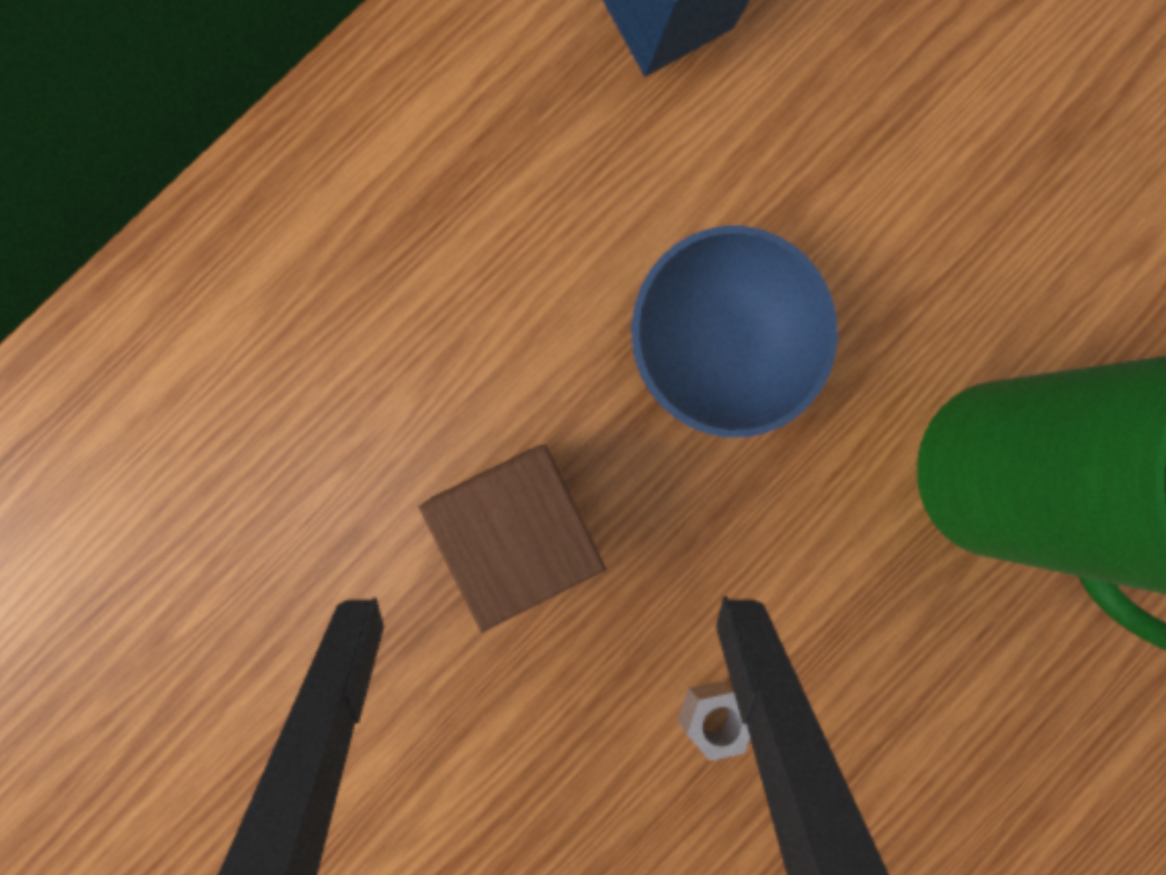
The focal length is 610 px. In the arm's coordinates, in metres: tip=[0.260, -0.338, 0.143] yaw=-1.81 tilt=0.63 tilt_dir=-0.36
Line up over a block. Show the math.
Block: at (513, 537)
Going straight down, the gripper lands at: (522, 538)
Offset right in the picture: about -0.003 m
Offset up in the picture: about 0.000 m
Picture right, in the arm's axes = (cos(yaw), sin(yaw)) = (cos(-1.81), sin(-1.81)) = (-0.237, -0.972)
Picture up, in the arm's axes = (-sin(yaw), cos(yaw)) = (0.972, -0.237)
Move = offset right * picture right + offset up * picture up = -0.003 * (-0.237, -0.972) + 0.000 * (0.972, -0.237) = (0.001, 0.003) m
Goal = tip + move = (0.260, -0.338) + (0.001, 0.003) = (0.261, -0.335) m
Length of the move = sqrt(0.001^2 + 0.003^2) = 0.003 m
Lined up to begin with (within 0.02 m)? 0.003 < 0.02, so yes
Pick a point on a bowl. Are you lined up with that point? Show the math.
Bowl: at (734, 330)
Going straight down, the gripper lands at: (522, 538)
Offset right in the picture: about 0.092 m
Offset up in the picture: about 0.081 m
Picture right, in the arm's axes = (cos(yaw), sin(yaw)) = (cos(-1.81), sin(-1.81)) = (-0.237, -0.972)
Picture up, in the arm's axes = (-sin(yaw), cos(yaw)) = (0.972, -0.237)
Move = offset right * picture right + offset up * picture up = 0.092 * (-0.237, -0.972) + 0.081 * (0.972, -0.237) = (0.057, -0.109) m
Goal = tip + move = (0.260, -0.338) + (0.057, -0.109) = (0.317, -0.447) m
Length of the move = sqrt(0.057^2 + (-0.109)^2) = 0.123 m
Lined up (within 0.02 m)? 0.123 >= 0.02, so no
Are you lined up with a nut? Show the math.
Nut: at (722, 736)
Going straight down, the gripper lands at: (522, 538)
Offset right in the picture: about 0.087 m
Offset up in the picture: about -0.091 m
Picture right, in the arm's axes = (cos(yaw), sin(yaw)) = (cos(-1.81), sin(-1.81)) = (-0.237, -0.972)
Picture up, in the arm's axes = (-sin(yaw), cos(yaw)) = (0.972, -0.237)
Move = offset right * picture right + offset up * picture up = 0.087 * (-0.237, -0.972) + (-0.091) * (0.972, -0.237) = (-0.109, -0.063) m
Goal = tip + move = (0.260, -0.338) + (-0.109, -0.063) = (0.151, -0.401) m
Length of the move = sqrt((-0.109)^2 + (-0.063)^2) = 0.126 m
Lined up (within 0.02 m)? 0.126 >= 0.02, so no
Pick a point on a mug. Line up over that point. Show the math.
Mug: at (1103, 486)
Going straight down, the gripper lands at: (522, 538)
Offset right in the picture: about 0.177 m
Offset up in the picture: about 0.018 m
Picture right, in the arm's axes = (cos(yaw), sin(yaw)) = (cos(-1.81), sin(-1.81)) = (-0.237, -0.972)
Picture up, in the arm's axes = (-sin(yaw), cos(yaw)) = (0.972, -0.237)
Move = offset right * picture right + offset up * picture up = 0.177 * (-0.237, -0.972) + 0.018 * (0.972, -0.237) = (-0.024, -0.176) m
Goal = tip + move = (0.260, -0.338) + (-0.024, -0.176) = (0.236, -0.514) m
Length of the move = sqrt((-0.024)^2 + (-0.176)^2) = 0.178 m
Lined up to begin with (within 0.02 m)? 0.178 >= 0.02, so no
